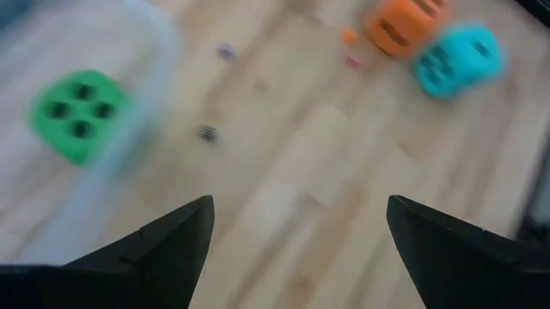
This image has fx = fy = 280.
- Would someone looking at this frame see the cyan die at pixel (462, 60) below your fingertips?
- No.
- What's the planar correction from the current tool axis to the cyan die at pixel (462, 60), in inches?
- In the gripper's frame, pointing the fingers straight at the cyan die at pixel (462, 60) calls for a shift of 10in to the right and 2in up.
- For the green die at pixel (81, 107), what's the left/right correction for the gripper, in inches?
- Roughly 7in to the left for the green die at pixel (81, 107).
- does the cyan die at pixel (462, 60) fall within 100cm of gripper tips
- yes
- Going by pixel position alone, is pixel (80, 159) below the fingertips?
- No.
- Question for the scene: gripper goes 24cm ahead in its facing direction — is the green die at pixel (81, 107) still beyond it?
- no
